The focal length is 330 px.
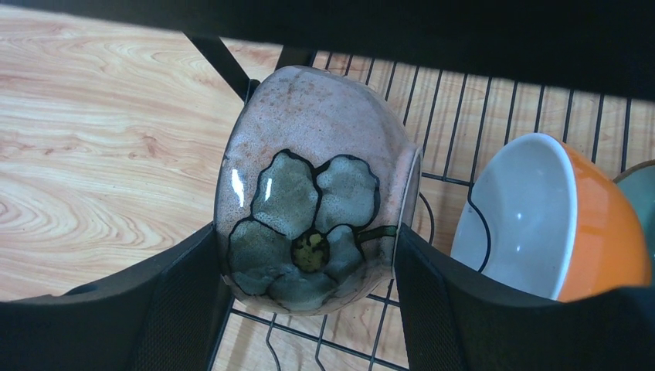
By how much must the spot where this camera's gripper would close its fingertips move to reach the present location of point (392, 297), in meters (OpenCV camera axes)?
(0.054, 0.060, 0.083)

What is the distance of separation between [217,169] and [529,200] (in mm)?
233

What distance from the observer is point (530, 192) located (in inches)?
7.11

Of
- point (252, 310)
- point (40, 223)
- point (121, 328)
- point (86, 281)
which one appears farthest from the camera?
point (40, 223)

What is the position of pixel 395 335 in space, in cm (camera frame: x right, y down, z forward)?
(5.0, 10.5, 23.0)

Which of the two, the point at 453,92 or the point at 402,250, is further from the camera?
the point at 453,92

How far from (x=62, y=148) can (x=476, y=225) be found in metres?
0.381

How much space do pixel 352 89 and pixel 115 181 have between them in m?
0.271

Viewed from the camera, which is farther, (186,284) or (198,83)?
(198,83)

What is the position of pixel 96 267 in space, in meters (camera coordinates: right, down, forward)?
(-0.198, 0.073, 0.286)

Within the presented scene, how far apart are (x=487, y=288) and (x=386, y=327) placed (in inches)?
6.81

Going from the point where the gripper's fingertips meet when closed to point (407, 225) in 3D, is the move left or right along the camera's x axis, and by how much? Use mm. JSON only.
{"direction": "right", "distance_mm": 40}

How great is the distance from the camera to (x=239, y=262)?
0.120 m

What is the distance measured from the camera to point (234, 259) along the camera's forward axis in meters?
0.121

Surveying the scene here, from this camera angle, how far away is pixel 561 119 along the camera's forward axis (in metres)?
0.238

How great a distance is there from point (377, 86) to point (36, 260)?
341 mm

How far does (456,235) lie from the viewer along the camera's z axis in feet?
0.755

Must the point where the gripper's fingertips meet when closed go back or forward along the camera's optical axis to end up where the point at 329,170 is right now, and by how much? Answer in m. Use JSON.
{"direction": "back", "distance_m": 0.029}

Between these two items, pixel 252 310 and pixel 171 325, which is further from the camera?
pixel 252 310

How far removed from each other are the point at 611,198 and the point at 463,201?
0.111 m

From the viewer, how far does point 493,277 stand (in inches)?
8.01

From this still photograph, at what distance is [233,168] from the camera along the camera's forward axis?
0.119 metres

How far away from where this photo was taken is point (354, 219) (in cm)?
12.2

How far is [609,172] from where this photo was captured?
0.221 metres

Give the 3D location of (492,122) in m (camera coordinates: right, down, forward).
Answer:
(0.126, -0.046, 0.247)

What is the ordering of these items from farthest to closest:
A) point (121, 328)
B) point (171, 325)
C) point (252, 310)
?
point (252, 310) → point (171, 325) → point (121, 328)

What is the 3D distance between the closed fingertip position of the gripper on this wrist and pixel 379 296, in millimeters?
113
